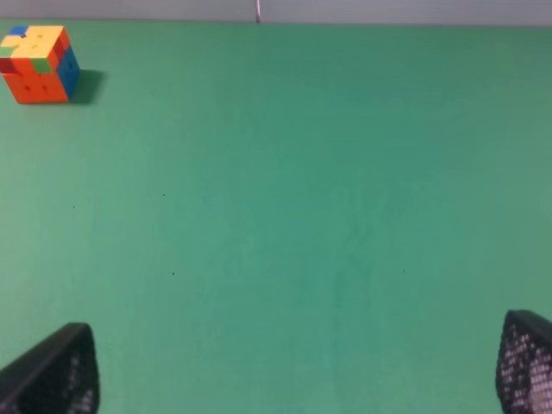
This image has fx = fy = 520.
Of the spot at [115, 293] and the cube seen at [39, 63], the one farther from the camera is the cube seen at [39, 63].
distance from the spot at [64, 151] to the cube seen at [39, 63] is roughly 93 mm
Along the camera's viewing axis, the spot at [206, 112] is 543 mm out.
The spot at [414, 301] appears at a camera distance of 389 mm.
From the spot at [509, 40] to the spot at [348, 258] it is 381 mm.
